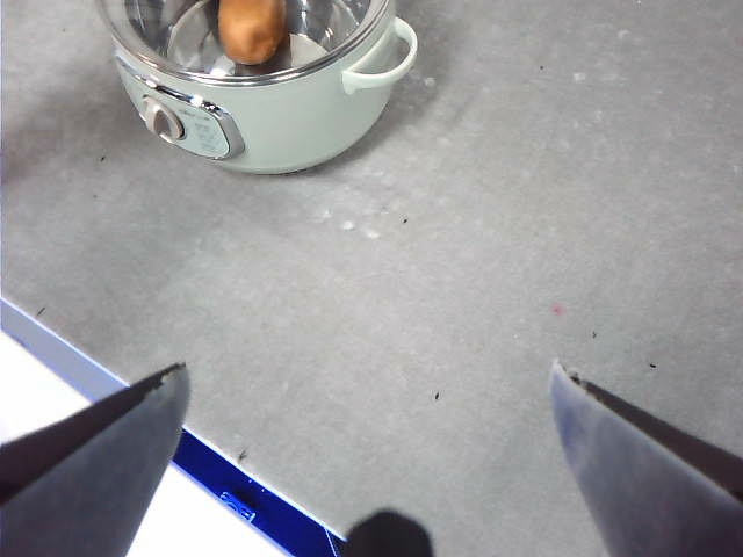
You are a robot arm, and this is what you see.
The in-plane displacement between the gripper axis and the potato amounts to 0.107 metres left and 0.106 metres up.
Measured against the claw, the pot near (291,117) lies left.
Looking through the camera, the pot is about 0.422 metres away.
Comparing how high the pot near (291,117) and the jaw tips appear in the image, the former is higher.
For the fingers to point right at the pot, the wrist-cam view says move up.
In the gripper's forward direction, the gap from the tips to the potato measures 0.372 metres.
